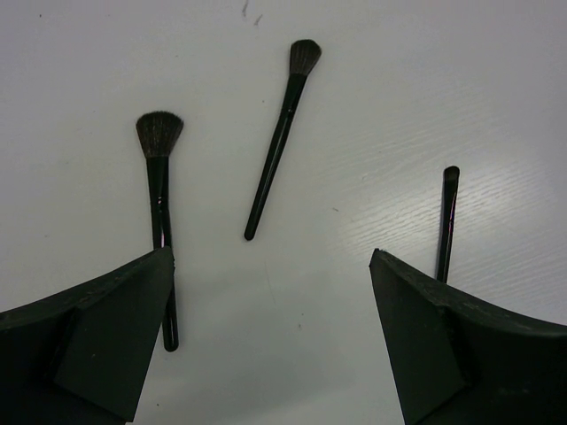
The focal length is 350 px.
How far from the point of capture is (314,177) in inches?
10.89

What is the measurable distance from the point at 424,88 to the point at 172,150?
8.40 inches

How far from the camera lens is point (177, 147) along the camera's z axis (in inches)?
11.37

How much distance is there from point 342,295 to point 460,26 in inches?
9.52

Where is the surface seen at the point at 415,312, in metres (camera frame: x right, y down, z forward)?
(0.037, 0.028, 0.099)

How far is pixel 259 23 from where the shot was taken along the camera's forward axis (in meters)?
0.30

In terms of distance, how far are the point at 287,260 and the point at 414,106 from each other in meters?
0.16

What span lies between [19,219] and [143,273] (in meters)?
0.24

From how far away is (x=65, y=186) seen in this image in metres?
0.29

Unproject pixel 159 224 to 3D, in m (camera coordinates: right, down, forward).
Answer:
(-0.100, 0.009, 0.272)

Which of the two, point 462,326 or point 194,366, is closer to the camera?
point 462,326

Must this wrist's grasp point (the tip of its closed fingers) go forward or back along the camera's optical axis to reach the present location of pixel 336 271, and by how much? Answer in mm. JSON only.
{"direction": "forward", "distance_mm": 116}

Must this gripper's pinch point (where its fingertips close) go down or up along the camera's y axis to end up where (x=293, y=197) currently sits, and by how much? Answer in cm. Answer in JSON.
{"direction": "up", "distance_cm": 3.1}

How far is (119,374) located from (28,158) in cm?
27.7

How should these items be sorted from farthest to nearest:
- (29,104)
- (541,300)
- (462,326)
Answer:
(29,104)
(541,300)
(462,326)

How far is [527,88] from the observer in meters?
0.27

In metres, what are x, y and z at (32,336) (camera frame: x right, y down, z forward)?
(-0.051, 0.025, 0.069)

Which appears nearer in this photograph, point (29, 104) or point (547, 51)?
point (547, 51)

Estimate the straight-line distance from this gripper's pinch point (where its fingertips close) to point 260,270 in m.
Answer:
0.12

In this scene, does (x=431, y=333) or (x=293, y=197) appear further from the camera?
(x=293, y=197)

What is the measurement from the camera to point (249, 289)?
0.27 m

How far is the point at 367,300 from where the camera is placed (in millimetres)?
260

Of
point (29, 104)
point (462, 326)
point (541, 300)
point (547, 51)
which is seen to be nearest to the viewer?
point (462, 326)

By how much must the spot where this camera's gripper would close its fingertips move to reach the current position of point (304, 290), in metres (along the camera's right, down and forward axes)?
(0.020, 0.041, 0.115)

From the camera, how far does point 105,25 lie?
31.1 cm

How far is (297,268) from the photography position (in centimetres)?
26.7

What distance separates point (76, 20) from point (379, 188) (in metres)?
0.31
